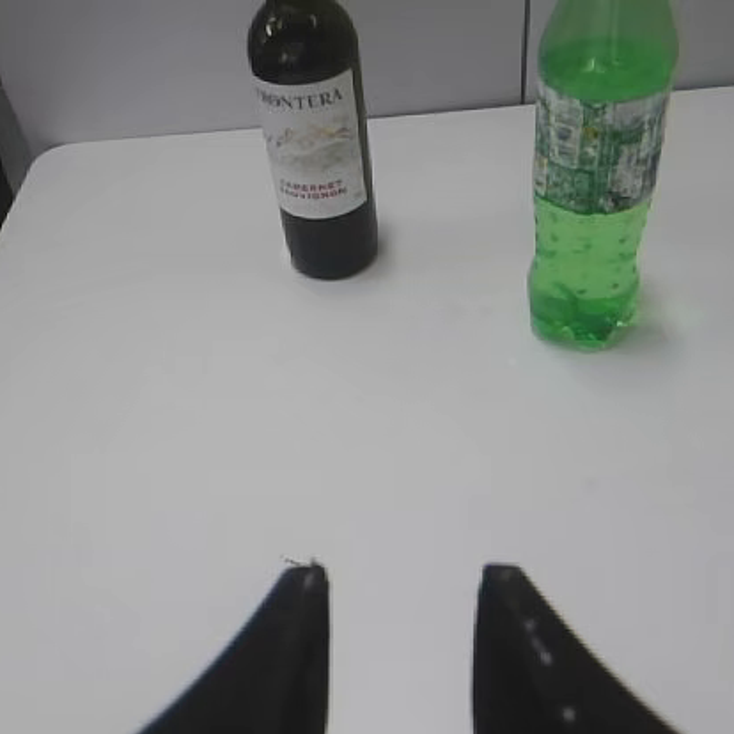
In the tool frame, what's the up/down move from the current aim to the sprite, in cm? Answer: up 2.7
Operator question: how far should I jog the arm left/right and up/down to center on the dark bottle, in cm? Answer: left 4.2, up 3.7
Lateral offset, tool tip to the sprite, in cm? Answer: right 9.4
